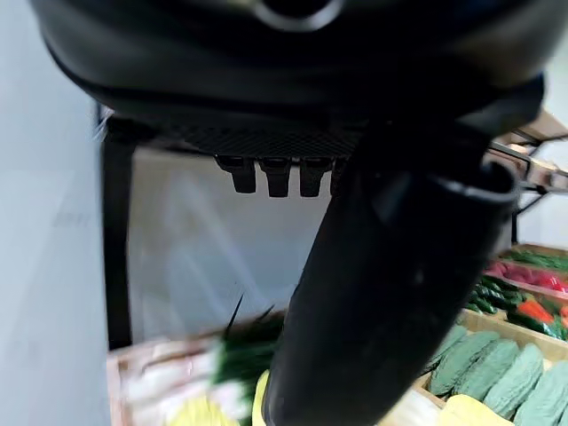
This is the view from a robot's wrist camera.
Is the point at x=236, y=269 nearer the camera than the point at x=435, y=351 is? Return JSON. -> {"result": false}
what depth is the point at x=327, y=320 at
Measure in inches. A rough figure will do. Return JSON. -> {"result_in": 3}
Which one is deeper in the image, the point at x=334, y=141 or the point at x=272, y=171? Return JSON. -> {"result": "point at x=272, y=171"}
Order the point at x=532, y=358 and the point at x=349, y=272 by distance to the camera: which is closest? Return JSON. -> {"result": "point at x=349, y=272"}
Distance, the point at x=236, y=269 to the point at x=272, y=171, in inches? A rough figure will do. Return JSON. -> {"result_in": 22}
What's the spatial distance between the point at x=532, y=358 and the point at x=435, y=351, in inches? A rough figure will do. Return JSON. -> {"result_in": 23}
